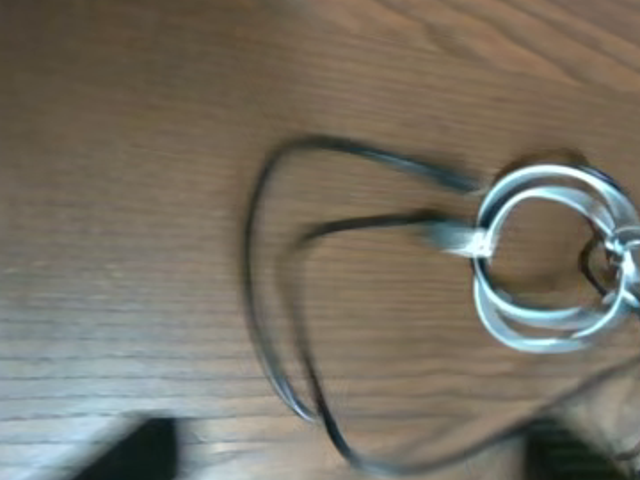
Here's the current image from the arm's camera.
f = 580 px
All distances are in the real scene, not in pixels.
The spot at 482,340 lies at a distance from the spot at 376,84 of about 140 millimetres.
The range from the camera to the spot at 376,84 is 258 millimetres.
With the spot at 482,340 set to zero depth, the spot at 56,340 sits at -82 millimetres.
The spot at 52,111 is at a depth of 206 millimetres.
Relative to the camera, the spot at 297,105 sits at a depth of 244 millimetres.
